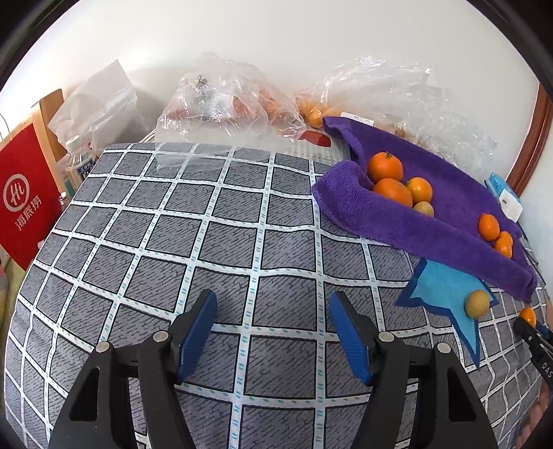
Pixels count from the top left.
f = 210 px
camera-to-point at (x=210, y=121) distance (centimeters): 22.8
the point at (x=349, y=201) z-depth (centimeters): 15.5
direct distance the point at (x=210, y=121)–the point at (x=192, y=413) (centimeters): 27.2
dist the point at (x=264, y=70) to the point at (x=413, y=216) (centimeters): 38.6
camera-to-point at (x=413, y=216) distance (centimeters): 14.2
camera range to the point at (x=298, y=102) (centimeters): 32.9
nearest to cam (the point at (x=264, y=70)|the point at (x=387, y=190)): point at (x=387, y=190)
